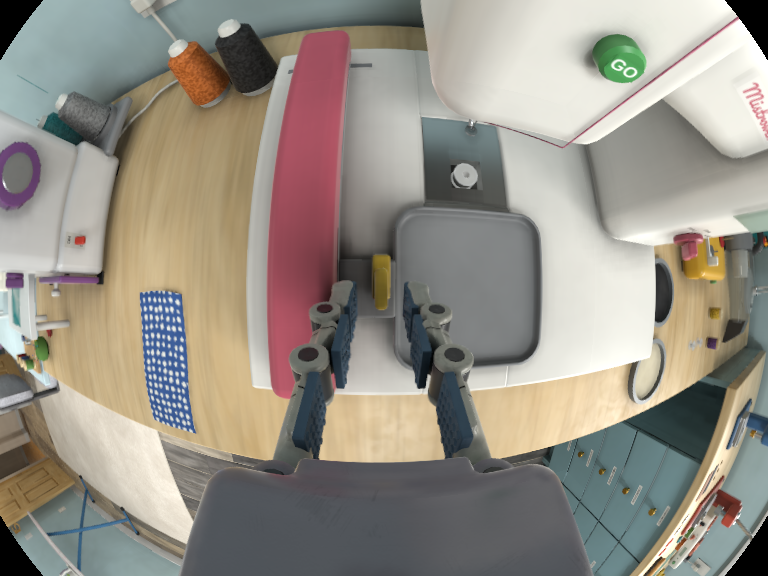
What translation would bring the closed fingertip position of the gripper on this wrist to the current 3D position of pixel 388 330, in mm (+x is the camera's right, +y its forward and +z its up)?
(5, 61, -17)

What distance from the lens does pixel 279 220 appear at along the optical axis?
0.513 ft

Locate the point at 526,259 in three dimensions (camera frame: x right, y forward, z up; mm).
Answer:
(117, 198, 23)

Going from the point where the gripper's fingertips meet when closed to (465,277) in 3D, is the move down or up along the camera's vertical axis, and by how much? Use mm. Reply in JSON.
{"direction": "up", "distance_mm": 22}

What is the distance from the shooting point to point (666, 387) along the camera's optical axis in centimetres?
28.2

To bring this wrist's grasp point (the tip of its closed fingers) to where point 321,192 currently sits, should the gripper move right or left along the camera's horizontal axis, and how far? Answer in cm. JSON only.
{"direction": "left", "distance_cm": 3.7}

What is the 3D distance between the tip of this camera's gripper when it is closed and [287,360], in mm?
68

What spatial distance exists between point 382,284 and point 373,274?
0.019 metres

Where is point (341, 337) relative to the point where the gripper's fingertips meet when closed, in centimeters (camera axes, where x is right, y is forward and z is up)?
(-1.5, -3.5, -0.5)

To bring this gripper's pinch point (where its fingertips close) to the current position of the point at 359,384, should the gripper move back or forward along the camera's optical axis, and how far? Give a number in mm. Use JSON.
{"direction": "forward", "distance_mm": 60}

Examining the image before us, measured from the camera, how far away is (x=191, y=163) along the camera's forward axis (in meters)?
0.264

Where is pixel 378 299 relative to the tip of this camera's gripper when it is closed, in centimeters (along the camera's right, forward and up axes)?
(-0.1, 2.3, 0.8)

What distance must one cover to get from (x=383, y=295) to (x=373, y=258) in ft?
0.098

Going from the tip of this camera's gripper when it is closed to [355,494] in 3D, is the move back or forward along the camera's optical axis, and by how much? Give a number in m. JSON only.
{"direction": "back", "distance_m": 0.101}

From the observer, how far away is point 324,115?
157 mm

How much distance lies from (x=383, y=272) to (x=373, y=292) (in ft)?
0.070

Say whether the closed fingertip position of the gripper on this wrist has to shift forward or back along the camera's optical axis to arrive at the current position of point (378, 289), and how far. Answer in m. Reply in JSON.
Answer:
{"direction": "forward", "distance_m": 0.023}

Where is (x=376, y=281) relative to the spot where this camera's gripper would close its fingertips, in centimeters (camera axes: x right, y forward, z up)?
(-0.3, 2.3, 1.8)

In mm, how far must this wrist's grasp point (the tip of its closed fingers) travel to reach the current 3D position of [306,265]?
56

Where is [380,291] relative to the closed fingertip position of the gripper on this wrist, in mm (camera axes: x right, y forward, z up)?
(0, 22, 12)
